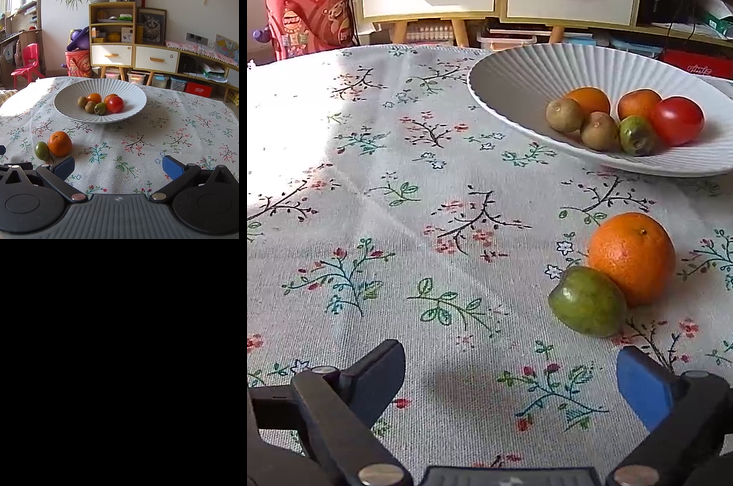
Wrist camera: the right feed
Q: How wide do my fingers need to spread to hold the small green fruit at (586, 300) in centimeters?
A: About 3.2 centimeters across.
